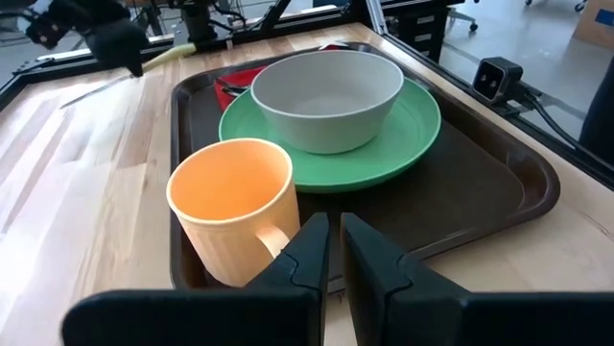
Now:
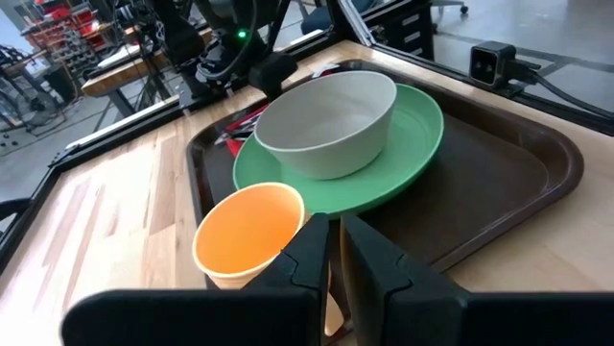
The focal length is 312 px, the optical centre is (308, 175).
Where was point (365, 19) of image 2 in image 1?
[383, 6]
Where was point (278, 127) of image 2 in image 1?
[275, 90]
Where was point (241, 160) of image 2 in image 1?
[230, 113]
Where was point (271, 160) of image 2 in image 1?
[262, 121]
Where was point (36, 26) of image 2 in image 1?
out of view
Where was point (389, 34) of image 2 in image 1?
[402, 28]
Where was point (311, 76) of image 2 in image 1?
[317, 48]
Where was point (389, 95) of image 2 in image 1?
[394, 84]
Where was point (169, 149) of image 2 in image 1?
[153, 87]
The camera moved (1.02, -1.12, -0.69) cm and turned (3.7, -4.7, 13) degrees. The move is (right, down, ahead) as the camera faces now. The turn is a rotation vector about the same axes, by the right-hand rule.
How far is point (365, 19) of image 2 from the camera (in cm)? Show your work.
In image 1: (383, 6)
Lens distortion: small
With the camera's turn undone = (383, 6) rotated by (-3.7, 4.7, -13) degrees = (370, 13)
Shift in y = 13 − 19 = -6 px, too small to triangulate
Estimated depth ≈ 75.0 cm
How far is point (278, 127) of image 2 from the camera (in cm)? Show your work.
In image 1: (275, 90)
Lens distortion: small
With the camera's turn undone = (275, 90) rotated by (-3.7, 4.7, -13) degrees = (285, 118)
Shift in y = 118 − 127 = -9 px, too small to triangulate
Estimated depth ≈ 41.5 cm
